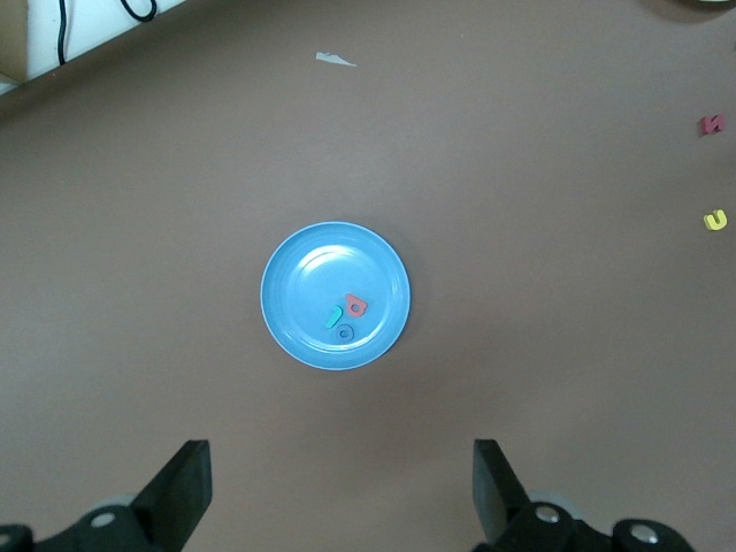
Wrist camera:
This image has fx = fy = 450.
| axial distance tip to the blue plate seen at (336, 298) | 44.4 centimeters |
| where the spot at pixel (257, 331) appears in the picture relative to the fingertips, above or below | above |
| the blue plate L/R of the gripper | left |
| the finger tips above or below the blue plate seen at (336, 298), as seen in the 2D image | below |
